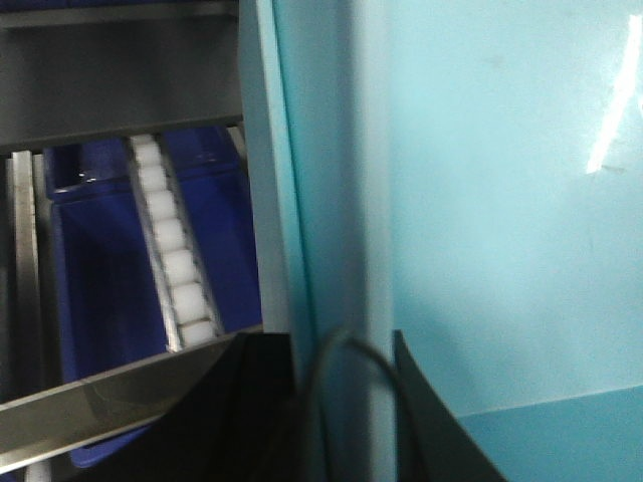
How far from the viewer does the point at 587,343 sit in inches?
8.18

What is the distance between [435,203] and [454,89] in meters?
0.039

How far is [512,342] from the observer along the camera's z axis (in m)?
0.193

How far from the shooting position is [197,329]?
0.373 metres

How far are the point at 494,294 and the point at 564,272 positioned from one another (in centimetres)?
3.8

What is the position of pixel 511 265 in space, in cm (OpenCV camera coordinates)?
(7.7, 1.8, 19.0)

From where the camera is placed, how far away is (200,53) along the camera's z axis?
1.864 feet

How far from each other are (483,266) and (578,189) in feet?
0.181

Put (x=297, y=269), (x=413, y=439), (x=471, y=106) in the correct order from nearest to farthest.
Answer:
(x=413, y=439)
(x=297, y=269)
(x=471, y=106)

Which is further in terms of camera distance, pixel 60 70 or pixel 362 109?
pixel 60 70

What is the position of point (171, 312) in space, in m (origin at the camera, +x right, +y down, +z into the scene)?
(-0.107, 0.073, 0.384)

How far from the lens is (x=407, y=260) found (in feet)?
0.553

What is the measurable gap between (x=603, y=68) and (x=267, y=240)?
15.7 cm

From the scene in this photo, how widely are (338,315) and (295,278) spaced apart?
0.041 feet

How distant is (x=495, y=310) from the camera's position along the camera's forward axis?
0.188 m

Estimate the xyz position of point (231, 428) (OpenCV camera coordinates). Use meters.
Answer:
(-0.012, 0.032, 0.075)

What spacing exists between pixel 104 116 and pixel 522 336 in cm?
42.3

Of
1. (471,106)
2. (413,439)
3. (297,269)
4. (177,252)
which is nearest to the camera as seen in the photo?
(413,439)

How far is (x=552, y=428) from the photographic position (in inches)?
7.66

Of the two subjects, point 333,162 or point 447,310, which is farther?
point 447,310

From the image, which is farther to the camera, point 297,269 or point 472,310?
point 472,310

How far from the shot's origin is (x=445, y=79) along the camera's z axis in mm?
165

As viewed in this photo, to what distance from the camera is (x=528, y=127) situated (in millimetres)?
187
